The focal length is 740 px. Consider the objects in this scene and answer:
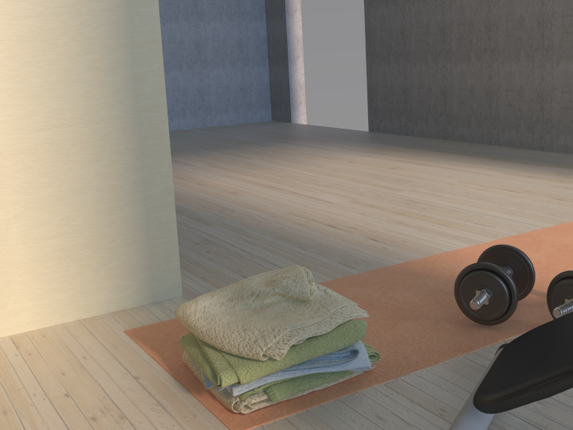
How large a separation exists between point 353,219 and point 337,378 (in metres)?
1.68

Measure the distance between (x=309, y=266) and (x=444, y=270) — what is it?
48 centimetres

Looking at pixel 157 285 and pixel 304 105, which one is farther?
pixel 304 105

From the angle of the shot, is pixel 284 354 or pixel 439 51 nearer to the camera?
pixel 284 354

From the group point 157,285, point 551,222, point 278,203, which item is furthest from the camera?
point 278,203

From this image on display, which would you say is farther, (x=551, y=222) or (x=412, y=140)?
(x=412, y=140)

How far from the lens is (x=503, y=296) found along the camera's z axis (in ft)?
6.29

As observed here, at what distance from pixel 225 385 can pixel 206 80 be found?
6688mm

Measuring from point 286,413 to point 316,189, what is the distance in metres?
2.57

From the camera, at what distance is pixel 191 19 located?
775 centimetres

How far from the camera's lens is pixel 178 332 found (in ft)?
6.89

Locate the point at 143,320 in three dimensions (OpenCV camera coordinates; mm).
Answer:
(-420, 310, 2214)

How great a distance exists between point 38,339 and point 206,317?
64 cm

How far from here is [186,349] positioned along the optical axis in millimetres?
1763

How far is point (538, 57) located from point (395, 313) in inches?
135

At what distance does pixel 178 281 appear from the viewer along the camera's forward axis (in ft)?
7.88

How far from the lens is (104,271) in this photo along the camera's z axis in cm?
228

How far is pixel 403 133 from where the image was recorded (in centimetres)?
636

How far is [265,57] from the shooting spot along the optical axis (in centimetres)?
825

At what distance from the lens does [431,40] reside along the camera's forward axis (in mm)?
5854

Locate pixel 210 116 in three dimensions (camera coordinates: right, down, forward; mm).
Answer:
(-830, -1073, 8042)

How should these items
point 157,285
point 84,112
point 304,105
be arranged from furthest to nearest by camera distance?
point 304,105, point 157,285, point 84,112

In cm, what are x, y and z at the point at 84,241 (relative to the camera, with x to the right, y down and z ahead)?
(-60, 8, 223)
